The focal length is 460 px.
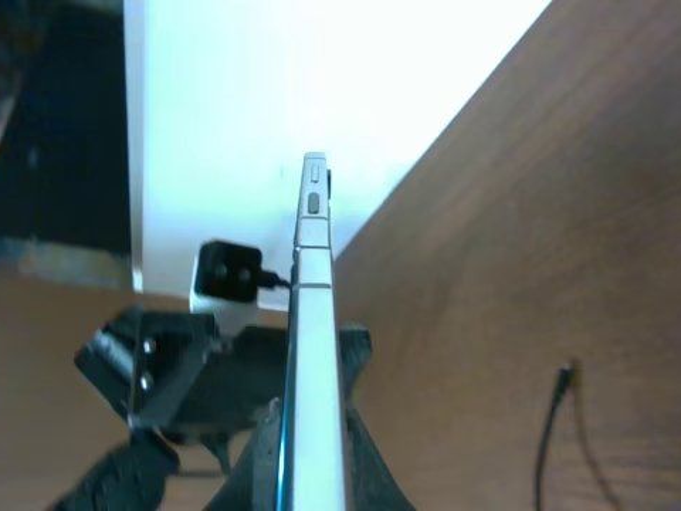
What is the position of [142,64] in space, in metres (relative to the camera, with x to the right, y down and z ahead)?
(-0.227, -0.219, 0.515)

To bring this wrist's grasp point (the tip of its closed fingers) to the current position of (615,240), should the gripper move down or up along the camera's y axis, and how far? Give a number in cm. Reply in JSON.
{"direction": "up", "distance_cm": 4.5}

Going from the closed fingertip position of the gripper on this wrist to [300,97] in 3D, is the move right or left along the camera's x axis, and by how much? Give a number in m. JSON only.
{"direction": "left", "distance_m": 0.045}

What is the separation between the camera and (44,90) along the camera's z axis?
577mm

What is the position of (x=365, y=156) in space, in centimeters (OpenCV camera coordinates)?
(3.4, -13.8, 64.6)

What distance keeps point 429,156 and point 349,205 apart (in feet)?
0.57

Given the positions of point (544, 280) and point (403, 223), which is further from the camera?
point (403, 223)

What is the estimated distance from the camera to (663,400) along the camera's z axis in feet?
0.92

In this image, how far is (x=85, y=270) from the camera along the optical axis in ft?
3.31

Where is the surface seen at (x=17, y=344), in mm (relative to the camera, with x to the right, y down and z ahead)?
(-678, 187, 933)

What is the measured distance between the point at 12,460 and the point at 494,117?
1.01m

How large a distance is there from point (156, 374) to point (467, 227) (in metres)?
0.35

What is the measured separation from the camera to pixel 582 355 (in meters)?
0.34

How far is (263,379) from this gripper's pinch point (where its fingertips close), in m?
0.24

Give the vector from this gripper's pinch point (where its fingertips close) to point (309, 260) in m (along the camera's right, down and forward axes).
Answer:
(-0.003, -0.033, 0.017)

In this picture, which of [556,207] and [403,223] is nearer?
[556,207]

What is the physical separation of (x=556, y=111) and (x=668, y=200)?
14.2cm

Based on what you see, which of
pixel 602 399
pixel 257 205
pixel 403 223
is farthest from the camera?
pixel 257 205

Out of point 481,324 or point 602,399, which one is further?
point 481,324

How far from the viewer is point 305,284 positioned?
0.10 meters

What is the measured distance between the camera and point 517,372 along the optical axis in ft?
1.30

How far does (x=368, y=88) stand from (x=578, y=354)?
14.19 inches

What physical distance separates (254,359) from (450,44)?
380mm

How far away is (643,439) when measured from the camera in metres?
0.29

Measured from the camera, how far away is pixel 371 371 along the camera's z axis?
2.169 feet

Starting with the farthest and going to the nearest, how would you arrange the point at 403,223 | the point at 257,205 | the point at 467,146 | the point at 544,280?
the point at 257,205
the point at 403,223
the point at 467,146
the point at 544,280

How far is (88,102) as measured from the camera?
59.5 centimetres
